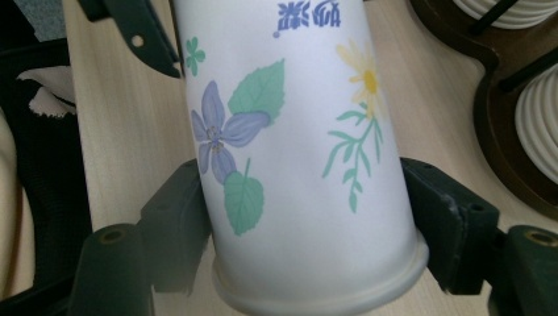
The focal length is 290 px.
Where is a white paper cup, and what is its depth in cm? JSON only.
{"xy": [323, 252], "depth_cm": 5.4}
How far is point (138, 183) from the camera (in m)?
0.145
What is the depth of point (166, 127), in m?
0.154
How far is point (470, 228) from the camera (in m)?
0.060
